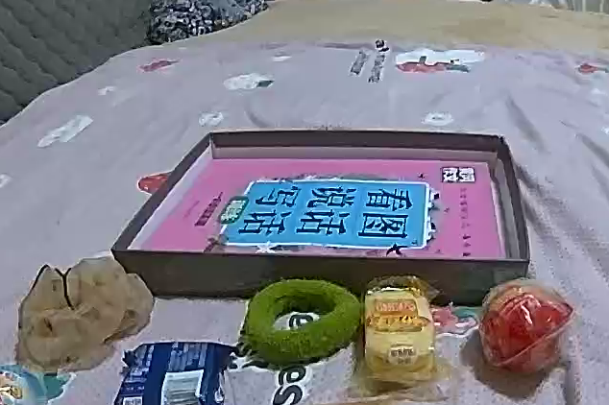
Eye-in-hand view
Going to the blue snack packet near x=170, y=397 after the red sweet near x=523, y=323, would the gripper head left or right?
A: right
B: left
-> B
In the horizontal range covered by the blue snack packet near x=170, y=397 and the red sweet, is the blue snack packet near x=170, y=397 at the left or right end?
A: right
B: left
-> B
